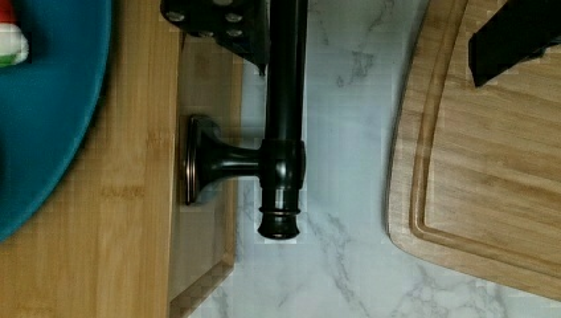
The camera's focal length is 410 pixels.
**Is the surface at (163, 280) nearer than 0.3 meters to the camera or not? Answer yes or no.**
yes

**How far is the surface at (299, 78) located from the surface at (123, 289)? Reply in plain English.**
The straight-line distance between the surface at (299, 78) and the surface at (123, 289) is 0.144 meters.

**How far off is the surface at (278, 288) from whoever took this picture? Reply in plain English.**
Measured from the camera, the surface at (278, 288) is 0.323 meters away.

